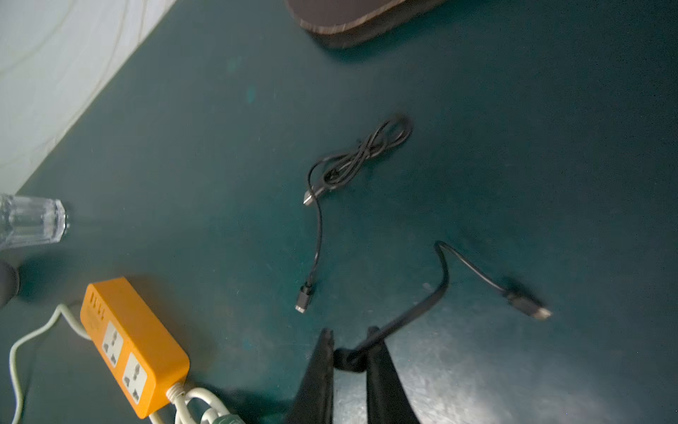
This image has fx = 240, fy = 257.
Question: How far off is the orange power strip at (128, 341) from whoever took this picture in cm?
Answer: 24.1

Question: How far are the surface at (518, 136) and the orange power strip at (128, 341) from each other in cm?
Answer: 37.9

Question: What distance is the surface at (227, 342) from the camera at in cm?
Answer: 23.2

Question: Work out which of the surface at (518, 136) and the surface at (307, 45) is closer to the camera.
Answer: surface at (518, 136)

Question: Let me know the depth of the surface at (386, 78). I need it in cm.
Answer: 18.2

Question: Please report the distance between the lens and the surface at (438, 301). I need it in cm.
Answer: 15.6

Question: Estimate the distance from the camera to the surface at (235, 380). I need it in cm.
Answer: 22.5

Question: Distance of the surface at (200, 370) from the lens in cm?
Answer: 24.5

